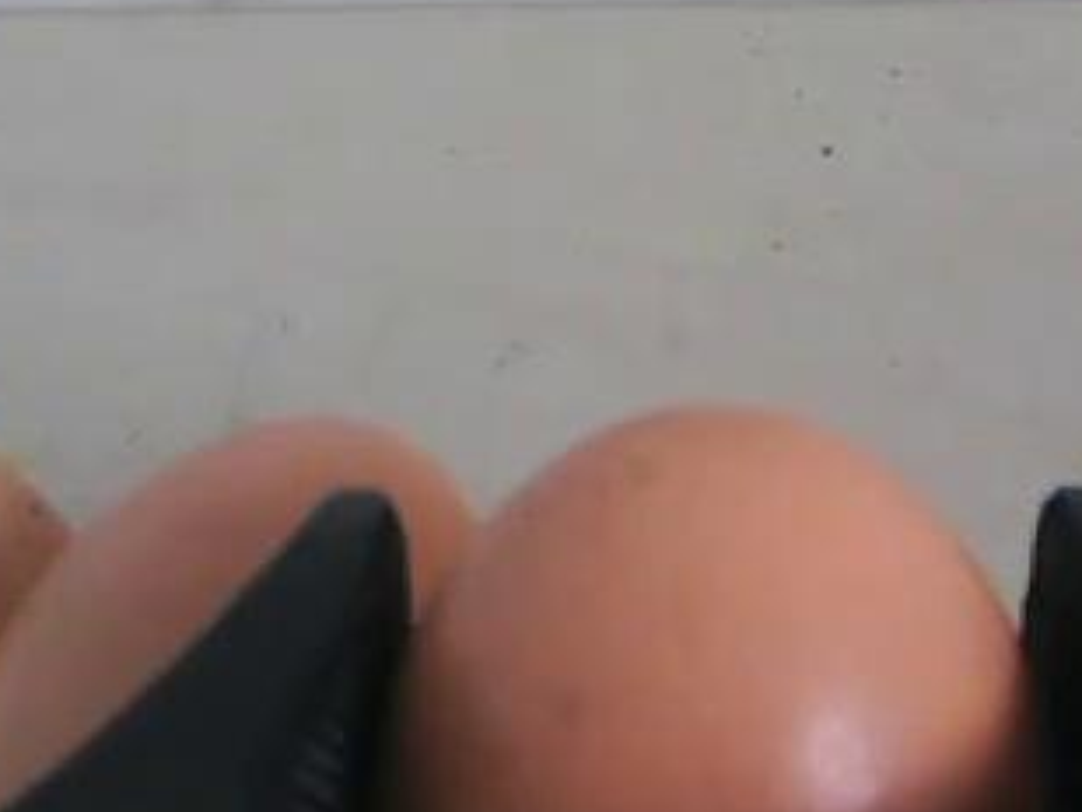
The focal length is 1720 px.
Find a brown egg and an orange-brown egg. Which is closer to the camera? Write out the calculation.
Brown egg: pixel (716, 803), depth ≈ 8.7 cm
Orange-brown egg: pixel (141, 586), depth ≈ 13.1 cm
Compare the depths: 8.7 < 13.1
Answer: brown egg
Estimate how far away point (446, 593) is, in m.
0.104
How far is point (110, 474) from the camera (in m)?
0.261
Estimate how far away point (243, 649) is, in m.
0.094
